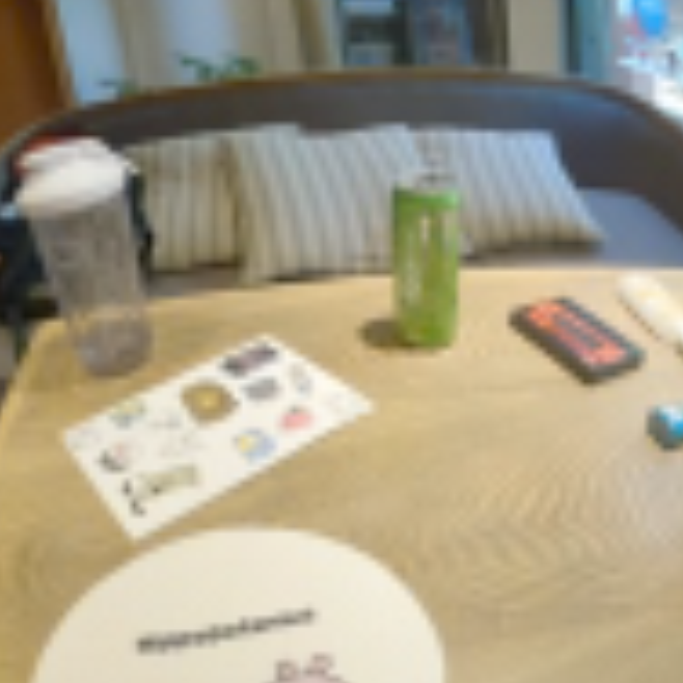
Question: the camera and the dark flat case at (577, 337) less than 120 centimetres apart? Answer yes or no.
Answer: yes

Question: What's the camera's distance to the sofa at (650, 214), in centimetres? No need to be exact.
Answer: Estimated at 142 centimetres.

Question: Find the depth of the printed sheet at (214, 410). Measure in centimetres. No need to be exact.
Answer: The depth is 51 centimetres.

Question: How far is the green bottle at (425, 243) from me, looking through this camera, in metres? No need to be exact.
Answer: I'd estimate 0.52 metres.

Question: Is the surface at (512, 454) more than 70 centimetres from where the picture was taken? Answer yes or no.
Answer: no

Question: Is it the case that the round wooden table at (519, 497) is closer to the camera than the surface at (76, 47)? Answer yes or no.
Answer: yes

